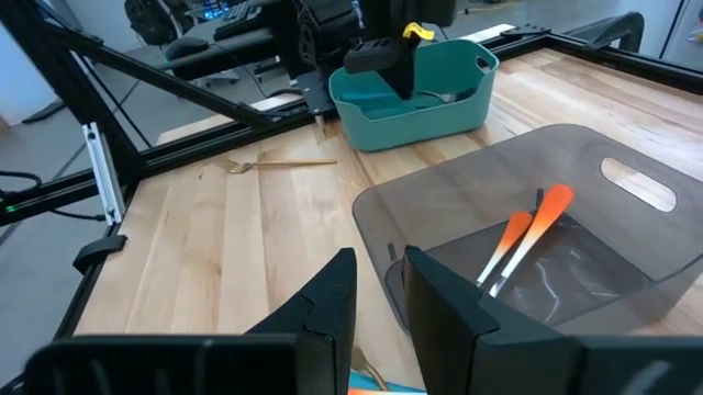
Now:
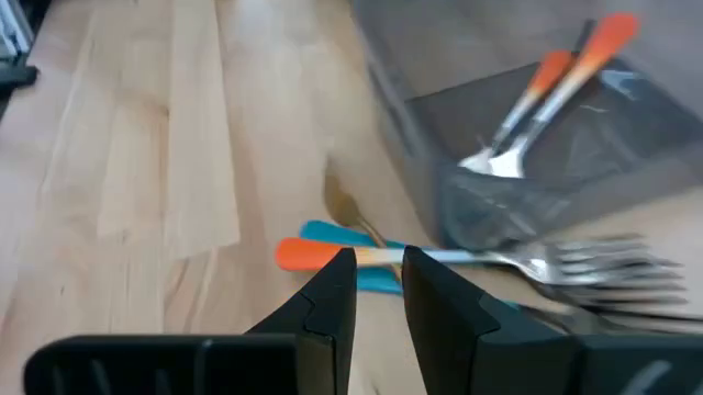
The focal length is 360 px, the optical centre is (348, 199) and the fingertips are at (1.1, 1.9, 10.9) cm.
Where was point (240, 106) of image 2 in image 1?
[275, 265]
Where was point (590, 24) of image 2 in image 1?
[541, 192]
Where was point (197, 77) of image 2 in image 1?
[243, 239]
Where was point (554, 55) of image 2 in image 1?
[517, 215]
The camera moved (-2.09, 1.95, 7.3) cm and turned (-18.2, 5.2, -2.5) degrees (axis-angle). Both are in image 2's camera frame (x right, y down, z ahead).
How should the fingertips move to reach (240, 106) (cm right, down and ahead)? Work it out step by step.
Same point in image 1: (275, 265)
Lens distortion: small
With the camera's turn undone = (275, 265) rotated by (18.2, -5.2, 2.5) degrees = (240, 146)
Disparity in y = 146 − 106 = 40 px
Pixels from centre = 146 − 199 = -53 px
Depth = (focal length × move down − pixels from centre × move ahead) ÷ disparity = (360 × 1.95 − (-53) × 7.3) ÷ 40 = (702 − (-386.9)) ÷ 40 = 1088.9 ÷ 40 = 27.2 cm
Right of the camera = (x − centre x) × depth ÷ focal length = (240 − 348) × 27.2 ÷ 360 = -8.2 cm
Down from the camera = (y − centre y) × depth ÷ focal length = (106 − 199) × 27.2 ÷ 360 = -7.0 cm
From the fingertips = (right, down, depth) − fingertips = (-8.2, -7.0, 27.2) − (1.1, 1.9, 10.9) = (-9.3, -8.9, 16.3) cm
Between the fingers? no
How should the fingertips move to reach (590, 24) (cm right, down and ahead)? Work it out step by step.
Same point in image 1: (541, 192)
Lens distortion: small
With the camera's turn undone = (541, 192) rotated by (18.2, -5.2, 2.5) degrees = (512, 84)
Disparity in x = 512 − 590 = -78 px
Pixels from centre = 512 − 348 = 164 px
Depth = (focal length × move right − pixels from centre × move ahead) ÷ disparity = (360 × (-2.09) − 164 × 7.3) ÷ (-78) = (-752.4 − 1197.2) ÷ (-78) = -1949.6 ÷ (-78) = 25.0 cm
Right of the camera ≈ 17.1 cm
Down from the camera ≈ -12.3 cm
From the fingertips = (right, down, depth) − fingertips = (17.1, -12.3, 25.0) − (1.1, 1.9, 10.9) = (16.0, -14.2, 14.1) cm
Between the fingers? no
